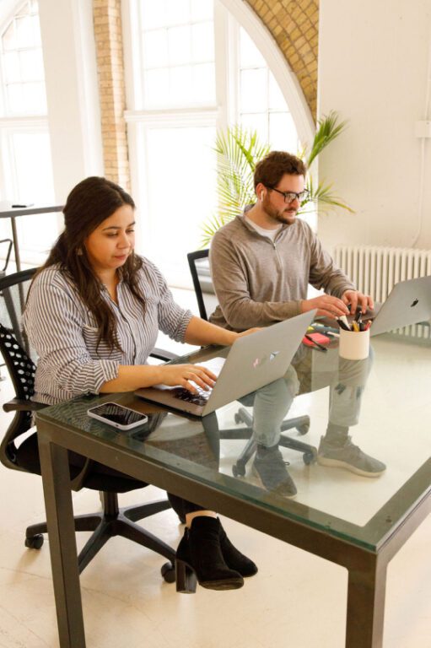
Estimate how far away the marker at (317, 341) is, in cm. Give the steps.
Edges: (304, 336), (328, 344)
True size parallel to the image plane ≈ 8.4 cm
Apparent size = sqrt((328 - 304)^2 + (344 - 336)^2) = 25 px
Focal length ≈ 660 px
Depth = focal length * true size / apparent size = 660 * 8.4 / 25 = 221.8 cm
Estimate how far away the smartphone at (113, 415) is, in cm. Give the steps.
Edges: (93, 407), (141, 425)
True size parallel to the image plane ≈ 12.4 cm
Apparent size = sqrt((141 - 93)^2 + (425 - 407)^2) = 51 px
Depth = focal length * true size / apparent size = 660 * 12.4 / 51 = 160.5 cm
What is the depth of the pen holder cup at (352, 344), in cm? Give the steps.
Edges: (354, 331), (354, 361)
True size parallel to the image plane ≈ 9.2 cm
Apparent size = 361 - 331 = 30 px
Depth = focal length * true size / apparent size = 660 * 9.2 / 30 = 202.4 cm
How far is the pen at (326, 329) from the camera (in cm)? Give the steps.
Edges: (311, 325), (339, 333)
True size parallel to the image plane ≈ 10.4 cm
Apparent size = sqrt((339 - 311)^2 + (333 - 325)^2) = 29 px
Depth = focal length * true size / apparent size = 660 * 10.4 / 29 = 236.7 cm
